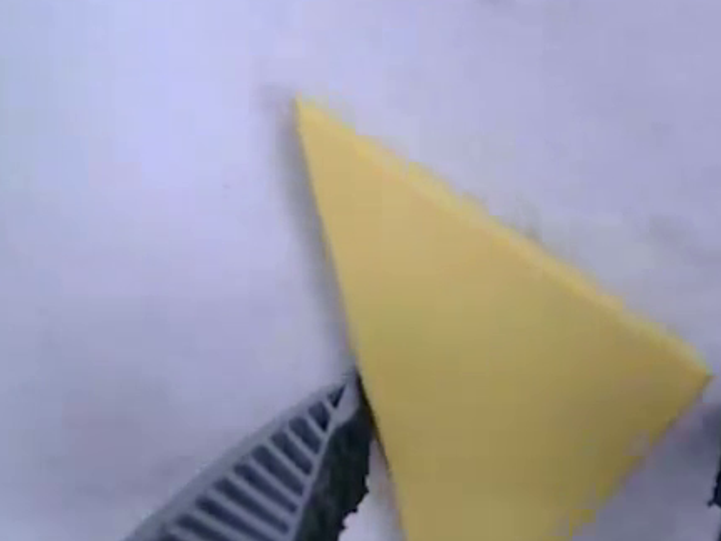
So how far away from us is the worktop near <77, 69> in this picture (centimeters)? around 12.3cm
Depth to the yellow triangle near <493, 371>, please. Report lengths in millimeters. around 118mm
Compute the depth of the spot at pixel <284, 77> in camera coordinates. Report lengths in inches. around 4.7in
